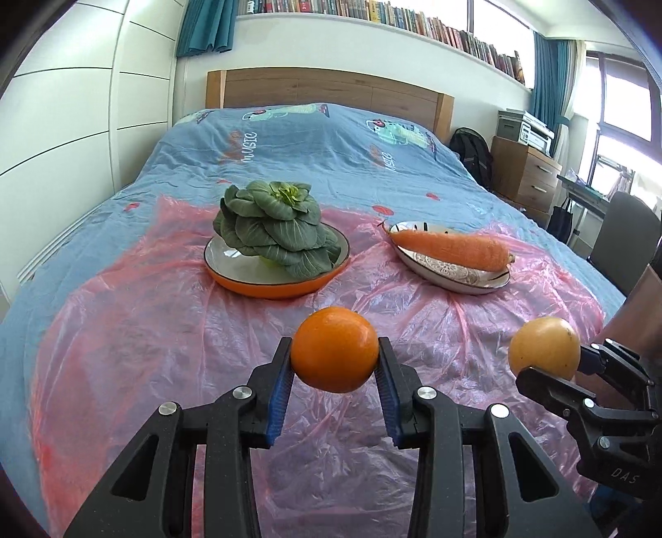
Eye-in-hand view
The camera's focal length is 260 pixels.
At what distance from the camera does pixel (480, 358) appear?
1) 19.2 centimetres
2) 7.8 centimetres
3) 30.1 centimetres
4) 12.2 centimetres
1)

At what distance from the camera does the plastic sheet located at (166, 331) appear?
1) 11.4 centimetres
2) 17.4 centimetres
2)

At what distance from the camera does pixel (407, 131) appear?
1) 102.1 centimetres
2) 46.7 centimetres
1)

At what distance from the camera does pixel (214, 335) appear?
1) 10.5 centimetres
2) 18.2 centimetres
2)

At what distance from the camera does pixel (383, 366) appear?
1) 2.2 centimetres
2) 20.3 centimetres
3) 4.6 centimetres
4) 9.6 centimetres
4)

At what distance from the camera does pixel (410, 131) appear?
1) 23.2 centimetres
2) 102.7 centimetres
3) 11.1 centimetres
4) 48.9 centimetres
2)

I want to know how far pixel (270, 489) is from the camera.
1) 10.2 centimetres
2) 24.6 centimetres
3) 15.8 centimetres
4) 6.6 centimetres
1)

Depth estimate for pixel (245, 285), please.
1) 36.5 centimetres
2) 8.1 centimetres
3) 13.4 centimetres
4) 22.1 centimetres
4)

